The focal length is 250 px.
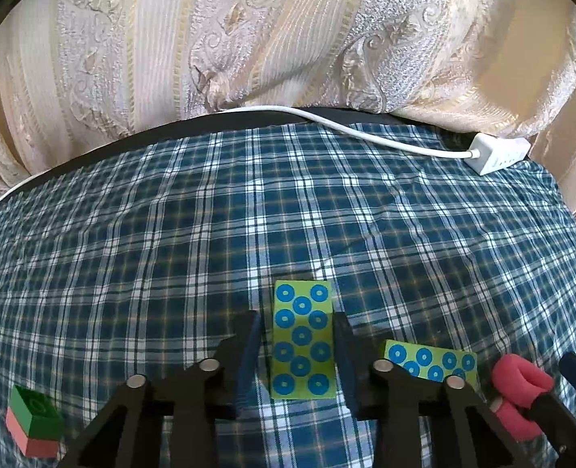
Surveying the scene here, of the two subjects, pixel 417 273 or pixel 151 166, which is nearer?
pixel 417 273

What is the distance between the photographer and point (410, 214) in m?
0.177

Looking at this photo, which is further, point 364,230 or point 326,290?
point 364,230

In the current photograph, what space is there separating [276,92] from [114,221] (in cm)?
21.8

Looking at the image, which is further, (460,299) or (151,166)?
(151,166)

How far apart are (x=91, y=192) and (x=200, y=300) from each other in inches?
7.36

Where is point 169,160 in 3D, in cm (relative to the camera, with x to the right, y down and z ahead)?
(-11.7, -7.4, 21.8)

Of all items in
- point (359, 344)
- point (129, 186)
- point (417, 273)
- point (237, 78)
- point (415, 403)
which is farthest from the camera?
point (237, 78)

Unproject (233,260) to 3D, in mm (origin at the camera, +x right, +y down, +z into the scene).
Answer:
(-34, 16, 150)

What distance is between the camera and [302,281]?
0.135m

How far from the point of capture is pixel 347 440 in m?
0.086

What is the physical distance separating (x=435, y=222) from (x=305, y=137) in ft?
0.486

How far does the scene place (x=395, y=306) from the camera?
0.131 metres

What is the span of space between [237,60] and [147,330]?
0.256m

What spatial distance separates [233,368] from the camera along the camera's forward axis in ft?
0.237

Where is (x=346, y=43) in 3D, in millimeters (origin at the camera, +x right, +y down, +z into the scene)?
(51, -178, 175)

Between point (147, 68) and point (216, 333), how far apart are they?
27.4 cm

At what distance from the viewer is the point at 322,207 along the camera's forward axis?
0.178 metres

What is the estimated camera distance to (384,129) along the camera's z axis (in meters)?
0.257

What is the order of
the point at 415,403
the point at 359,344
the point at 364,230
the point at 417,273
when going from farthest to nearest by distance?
the point at 364,230 → the point at 417,273 → the point at 359,344 → the point at 415,403

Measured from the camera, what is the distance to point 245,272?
14.5 centimetres

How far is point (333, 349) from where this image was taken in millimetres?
108

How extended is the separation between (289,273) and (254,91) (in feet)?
0.698
